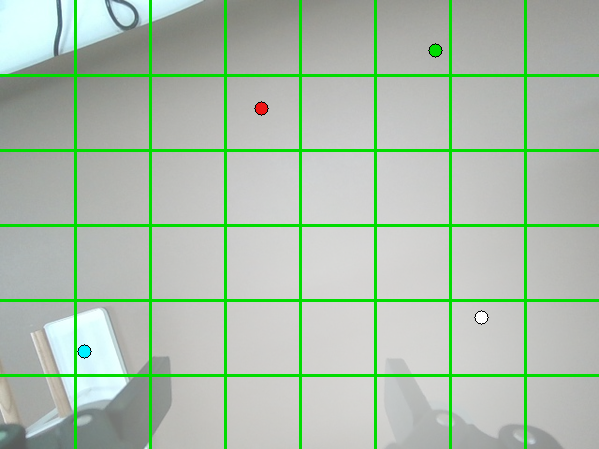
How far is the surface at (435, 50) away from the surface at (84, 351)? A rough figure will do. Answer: 694 millimeters
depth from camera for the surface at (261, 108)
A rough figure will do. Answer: 528 millimeters
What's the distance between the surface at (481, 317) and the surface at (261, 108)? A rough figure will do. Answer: 433 millimeters
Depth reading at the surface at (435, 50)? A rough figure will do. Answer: 499 millimeters
